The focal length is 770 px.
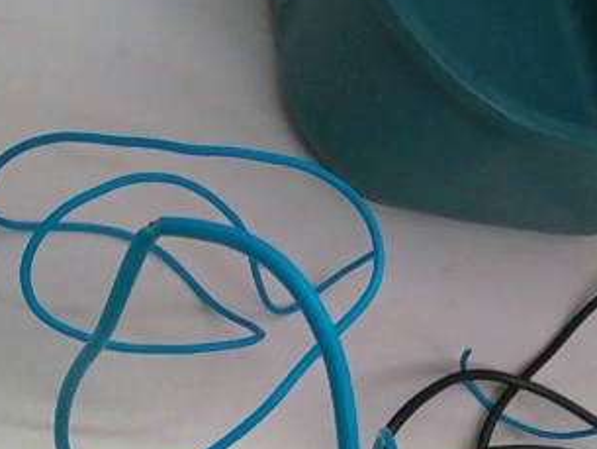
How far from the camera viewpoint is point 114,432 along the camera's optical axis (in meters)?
0.17

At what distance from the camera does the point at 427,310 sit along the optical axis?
0.22m

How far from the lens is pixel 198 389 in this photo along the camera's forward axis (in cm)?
17.9

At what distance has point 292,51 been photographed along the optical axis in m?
0.22

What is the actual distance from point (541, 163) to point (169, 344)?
0.10 m

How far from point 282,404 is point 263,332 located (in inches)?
0.75

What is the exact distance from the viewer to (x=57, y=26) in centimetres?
20.9

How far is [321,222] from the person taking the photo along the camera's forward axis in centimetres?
21.8

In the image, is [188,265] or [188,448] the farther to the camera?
[188,265]

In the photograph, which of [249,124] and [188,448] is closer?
[188,448]

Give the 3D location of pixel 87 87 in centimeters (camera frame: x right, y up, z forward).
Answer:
(-5.3, 3.4, 20.4)

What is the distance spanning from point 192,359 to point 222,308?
0.01 m

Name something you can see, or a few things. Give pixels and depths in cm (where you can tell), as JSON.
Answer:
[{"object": "teal bin", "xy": [547, 138], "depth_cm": 17.7}, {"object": "blue cable", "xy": [345, 412]}]

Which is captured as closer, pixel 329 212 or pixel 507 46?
pixel 329 212

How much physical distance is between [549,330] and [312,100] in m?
0.10

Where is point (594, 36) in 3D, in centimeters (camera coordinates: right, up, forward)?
(11.8, 7.5, 30.9)

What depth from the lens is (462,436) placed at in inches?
8.08

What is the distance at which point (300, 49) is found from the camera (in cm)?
21.5
